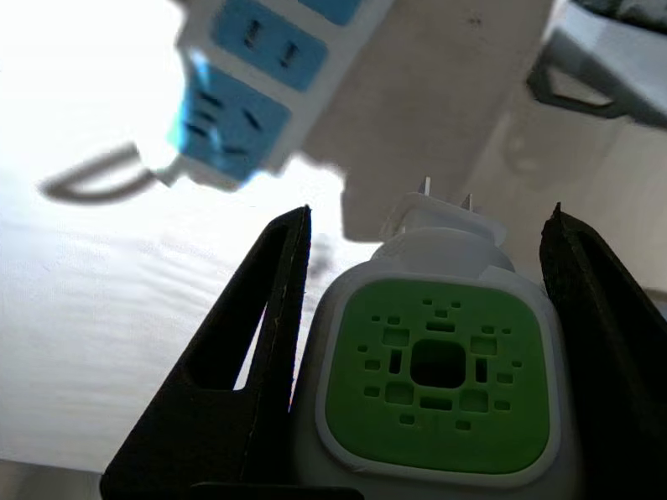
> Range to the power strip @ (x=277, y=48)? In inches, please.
roughly 6.7 inches
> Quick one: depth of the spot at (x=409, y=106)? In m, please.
roughly 0.212 meters
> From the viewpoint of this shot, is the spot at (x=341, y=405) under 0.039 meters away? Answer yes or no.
no
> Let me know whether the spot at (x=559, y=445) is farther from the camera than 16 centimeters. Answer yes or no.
no
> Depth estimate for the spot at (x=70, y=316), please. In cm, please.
roughly 29.2 centimeters
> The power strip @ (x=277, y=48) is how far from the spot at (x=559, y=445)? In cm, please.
roughly 13.9 centimeters
